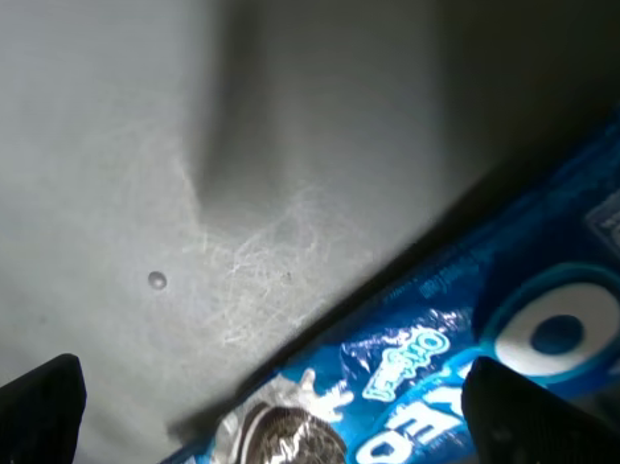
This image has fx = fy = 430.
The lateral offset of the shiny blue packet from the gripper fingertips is 6.7 centimetres right.
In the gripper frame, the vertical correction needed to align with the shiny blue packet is 1.5 centimetres up.
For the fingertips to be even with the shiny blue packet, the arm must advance 1.2 centimetres.
